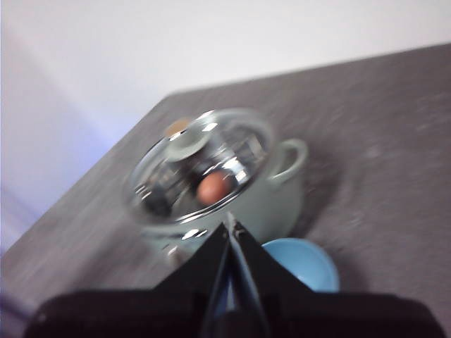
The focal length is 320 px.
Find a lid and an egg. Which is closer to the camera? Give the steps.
Lid: at (204, 162), depth ≈ 54.3 cm
Egg: at (213, 188), depth ≈ 47.3 cm
Depths: 47.3 < 54.3
Closer to the camera: egg
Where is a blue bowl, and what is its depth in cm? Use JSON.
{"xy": [298, 255], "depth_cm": 38.4}
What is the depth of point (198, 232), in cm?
37.3
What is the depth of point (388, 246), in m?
0.387
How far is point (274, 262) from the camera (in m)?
0.096
